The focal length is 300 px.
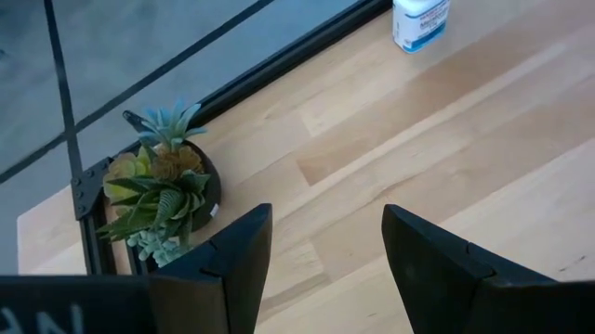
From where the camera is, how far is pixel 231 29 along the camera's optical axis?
63.40 inches

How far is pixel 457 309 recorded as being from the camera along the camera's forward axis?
63 mm

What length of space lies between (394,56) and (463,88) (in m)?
0.08

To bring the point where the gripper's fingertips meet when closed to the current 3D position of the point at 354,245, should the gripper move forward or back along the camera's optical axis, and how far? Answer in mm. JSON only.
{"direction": "forward", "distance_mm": 176}

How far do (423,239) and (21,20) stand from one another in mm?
3391

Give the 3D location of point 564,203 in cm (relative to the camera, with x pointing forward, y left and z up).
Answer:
(24.9, -22.1, -2.8)

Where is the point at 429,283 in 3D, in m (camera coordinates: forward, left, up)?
(0.074, -0.032, -0.028)

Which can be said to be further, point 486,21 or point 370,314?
point 486,21

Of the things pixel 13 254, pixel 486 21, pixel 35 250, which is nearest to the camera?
pixel 486 21

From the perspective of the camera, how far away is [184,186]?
0.867ft

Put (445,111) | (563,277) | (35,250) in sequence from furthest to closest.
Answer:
1. (35,250)
2. (445,111)
3. (563,277)

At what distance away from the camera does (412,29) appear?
0.31 meters

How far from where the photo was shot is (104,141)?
1569 millimetres

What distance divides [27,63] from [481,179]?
9.426ft

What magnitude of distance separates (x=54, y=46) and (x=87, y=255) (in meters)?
2.48

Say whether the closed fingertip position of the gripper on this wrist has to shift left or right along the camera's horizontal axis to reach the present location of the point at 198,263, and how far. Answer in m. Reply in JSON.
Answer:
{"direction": "left", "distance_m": 0.032}

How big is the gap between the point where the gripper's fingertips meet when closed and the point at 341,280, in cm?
19.0

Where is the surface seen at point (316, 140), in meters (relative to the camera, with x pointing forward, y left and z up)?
(0.334, -0.018, 0.033)

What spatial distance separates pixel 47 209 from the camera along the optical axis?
413 mm

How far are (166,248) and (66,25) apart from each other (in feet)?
8.78

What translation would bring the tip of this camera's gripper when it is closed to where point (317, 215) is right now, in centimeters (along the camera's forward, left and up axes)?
(19.6, -0.7, -2.7)

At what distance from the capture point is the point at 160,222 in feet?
0.77

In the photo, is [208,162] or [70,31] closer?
[208,162]

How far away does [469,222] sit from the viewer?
26.4 centimetres

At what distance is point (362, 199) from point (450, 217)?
0.264ft

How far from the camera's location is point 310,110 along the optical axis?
0.35 meters
